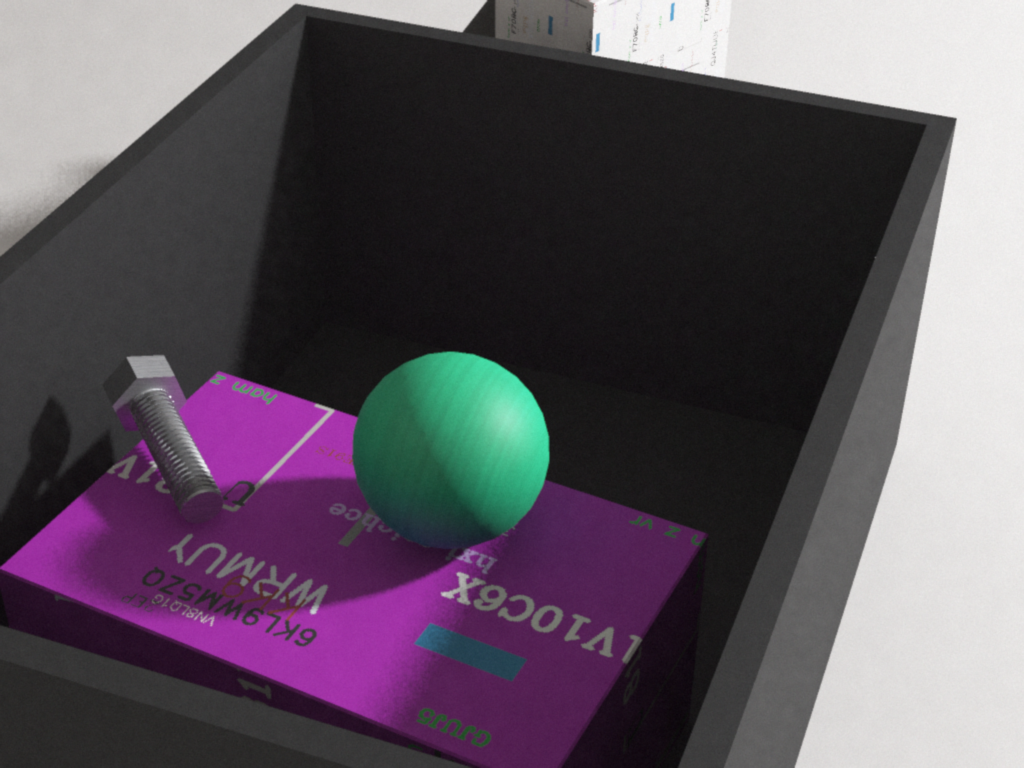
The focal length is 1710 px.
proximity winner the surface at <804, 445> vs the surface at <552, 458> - The surface at <804, 445>.
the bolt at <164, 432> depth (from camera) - 24.1 inches.
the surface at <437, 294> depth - 32.8 inches.
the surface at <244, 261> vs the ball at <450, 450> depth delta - 8.6 inches.
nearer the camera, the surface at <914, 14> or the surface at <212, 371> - The surface at <212, 371>.
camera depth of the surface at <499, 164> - 30.6 inches.
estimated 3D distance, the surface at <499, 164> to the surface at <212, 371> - 6.3 inches.
